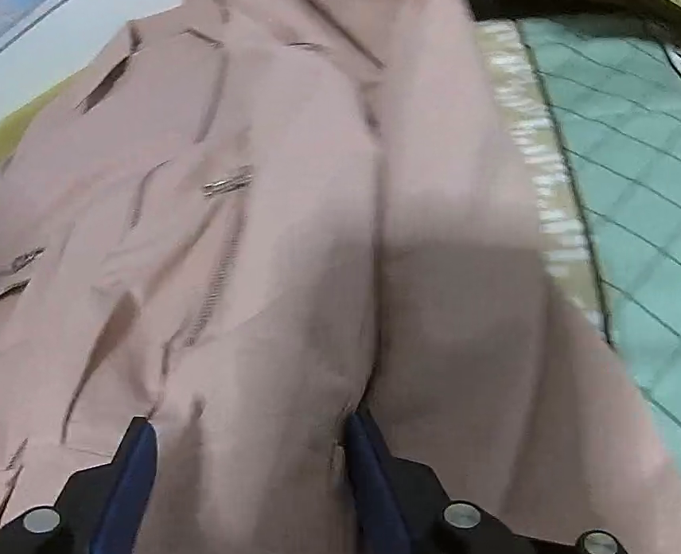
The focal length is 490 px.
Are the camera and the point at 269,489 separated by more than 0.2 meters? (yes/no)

no

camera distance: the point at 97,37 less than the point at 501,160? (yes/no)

no

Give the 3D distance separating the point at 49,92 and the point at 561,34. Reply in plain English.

The segment joining the point at 49,92 and the point at 561,34 has a length of 0.604 meters.

